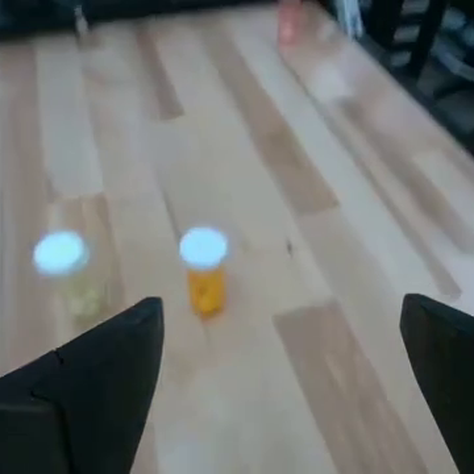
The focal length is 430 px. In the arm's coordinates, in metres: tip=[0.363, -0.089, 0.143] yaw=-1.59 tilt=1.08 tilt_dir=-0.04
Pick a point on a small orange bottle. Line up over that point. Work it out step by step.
Small orange bottle: pixel (203, 248)
Going straight down, the gripper lands at: (255, 469)
Gap right in the image ≈ -0.030 m
Gap up in the image ≈ 0.094 m
Image right, in the arm's axes = (cos(yaw), sin(yaw)) = (cos(-1.59), sin(-1.59)) = (-0.019, -1.000)
Image up, in the arm's axes = (-sin(yaw), cos(yaw)) = (1.000, -0.019)
Move = gap right × image right + gap up × image up = -0.030 × (-0.019, -1.000) + 0.094 × (1.000, -0.019) = (0.095, 0.028) m
Target = tip + move = (0.363, -0.089) + (0.095, 0.028) = (0.458, -0.061) m
Distance to move = √(0.095² + 0.028²) = 0.099 m
Lined up already (within 0.02 m)? 0.099 ≥ 0.02, so no
